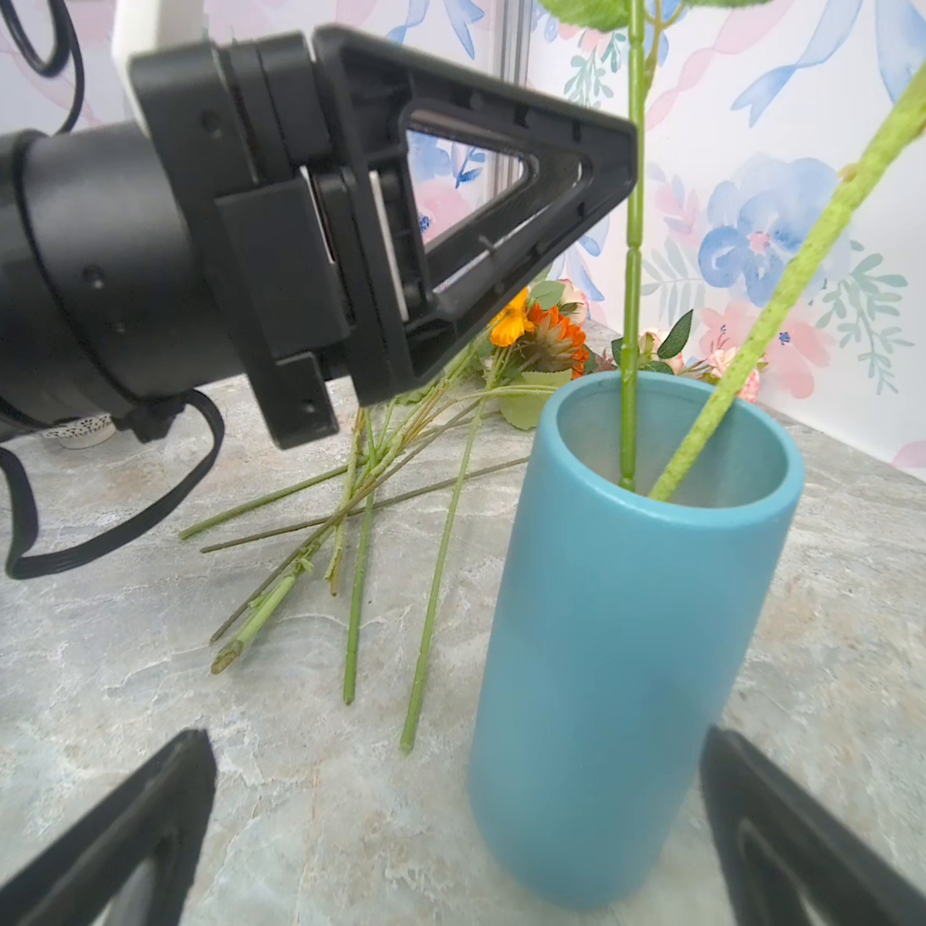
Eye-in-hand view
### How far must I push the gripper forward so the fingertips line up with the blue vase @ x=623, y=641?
4.4 cm

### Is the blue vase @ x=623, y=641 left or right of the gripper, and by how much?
right by 4.7 cm

